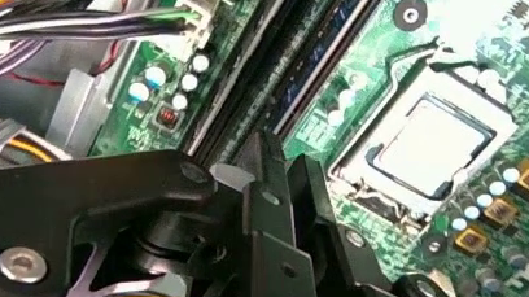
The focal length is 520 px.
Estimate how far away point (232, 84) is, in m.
0.185
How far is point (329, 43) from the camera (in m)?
0.181
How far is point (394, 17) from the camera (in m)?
0.183
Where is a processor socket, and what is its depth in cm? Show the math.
Pixel: (437, 129)
Edges: (365, 196), (478, 88)
Apparent size = √((478 − 365)² + (196 − 88)²) = 156 px
Physical size ≈ 6.1 cm
Depth = focal length × physical size / apparent size = 520 × 6.1 / 156 = 20.3 cm
